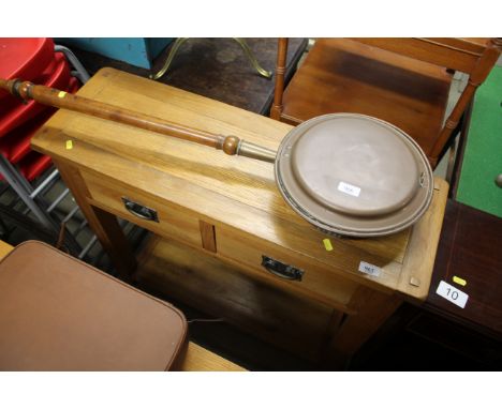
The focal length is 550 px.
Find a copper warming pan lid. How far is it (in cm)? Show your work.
Position in the image: (354, 175)
Endpoints: (277, 155), (431, 195)
Size in pixels = sqrt((431 - 277)^2 + (195 - 155)^2) = 159 px
True size ≈ 28.2 cm
Distance = focal length * true size / size in pixels = 550 * 28.2 / 159 = 97.5 cm
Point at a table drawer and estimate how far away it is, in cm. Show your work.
Position in the image: (310, 270)
Endpoints: (217, 238), (351, 297)
Size in pixels = sqrt((351 - 217)^2 + (297 - 238)^2) = 146 px
True size ≈ 30.8 cm
Distance = focal length * true size / size in pixels = 550 * 30.8 / 146 = 116.0 cm
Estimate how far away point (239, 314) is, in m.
1.66
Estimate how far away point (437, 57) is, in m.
1.31
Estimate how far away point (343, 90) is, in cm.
167.5
